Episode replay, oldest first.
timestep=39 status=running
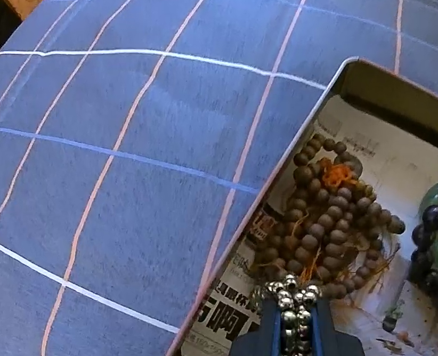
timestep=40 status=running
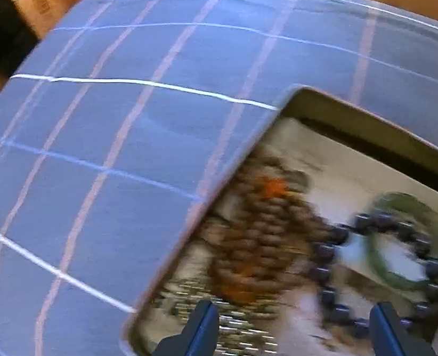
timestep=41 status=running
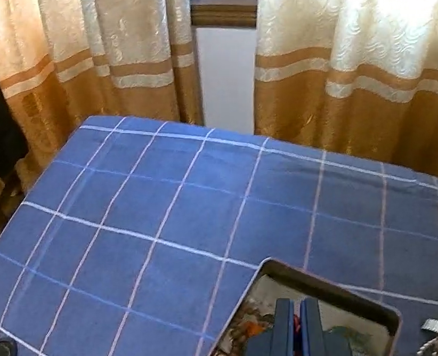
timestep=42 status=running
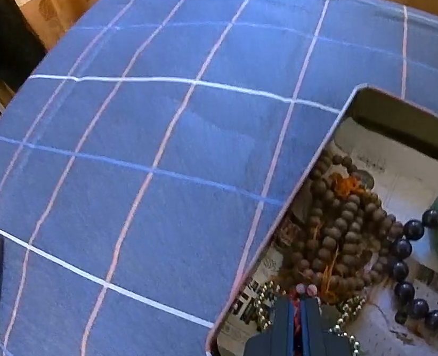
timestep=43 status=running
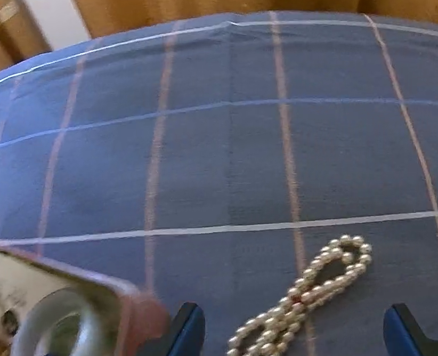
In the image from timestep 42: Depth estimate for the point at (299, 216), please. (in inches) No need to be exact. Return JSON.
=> {"value_in": 8}
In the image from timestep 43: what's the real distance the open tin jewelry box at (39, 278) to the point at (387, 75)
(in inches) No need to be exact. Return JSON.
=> {"value_in": 12}
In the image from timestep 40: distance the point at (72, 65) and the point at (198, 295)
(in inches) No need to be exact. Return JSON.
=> {"value_in": 12}
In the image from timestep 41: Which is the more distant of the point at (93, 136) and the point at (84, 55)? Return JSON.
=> {"value": "point at (84, 55)"}
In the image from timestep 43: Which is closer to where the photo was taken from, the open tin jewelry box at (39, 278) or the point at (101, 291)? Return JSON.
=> {"value": "point at (101, 291)"}
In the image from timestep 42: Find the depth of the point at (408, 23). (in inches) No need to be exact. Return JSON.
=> {"value_in": 12}
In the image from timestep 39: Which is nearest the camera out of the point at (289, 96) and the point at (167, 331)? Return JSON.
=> {"value": "point at (167, 331)"}
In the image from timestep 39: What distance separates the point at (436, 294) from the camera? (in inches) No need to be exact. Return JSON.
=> {"value_in": 6}
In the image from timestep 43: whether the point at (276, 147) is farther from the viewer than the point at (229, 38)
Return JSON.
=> {"value": false}
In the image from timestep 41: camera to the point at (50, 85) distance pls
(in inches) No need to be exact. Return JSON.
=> {"value_in": 37}
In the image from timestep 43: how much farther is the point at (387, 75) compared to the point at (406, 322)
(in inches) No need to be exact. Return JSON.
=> {"value_in": 6}
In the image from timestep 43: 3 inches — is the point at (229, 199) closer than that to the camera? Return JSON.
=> {"value": false}
